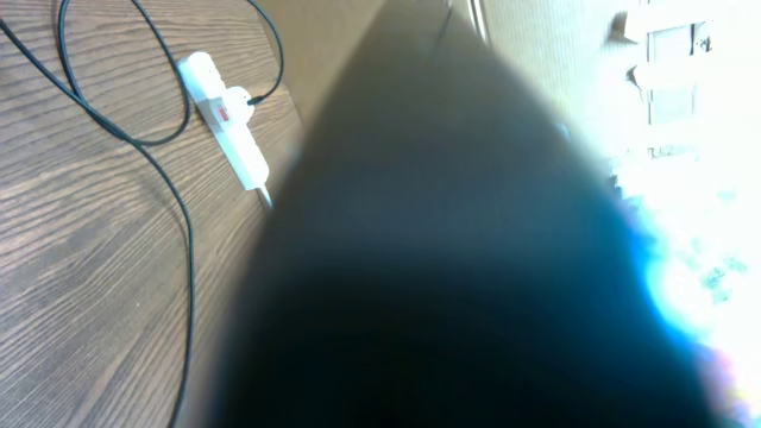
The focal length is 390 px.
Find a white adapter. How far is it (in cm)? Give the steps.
Pixel: (226, 108)
Opposite edges: (195, 52), (267, 176)
Apparent size = √((267 − 195)² + (176 − 52)²) = 143 px
Actual size ≈ 20.3 cm
Depth = focal length × actual size ÷ apparent size = 390 × 20.3 ÷ 143 = 55.4 cm
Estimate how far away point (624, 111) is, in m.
0.823
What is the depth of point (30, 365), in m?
0.278
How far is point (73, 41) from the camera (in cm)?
37.4
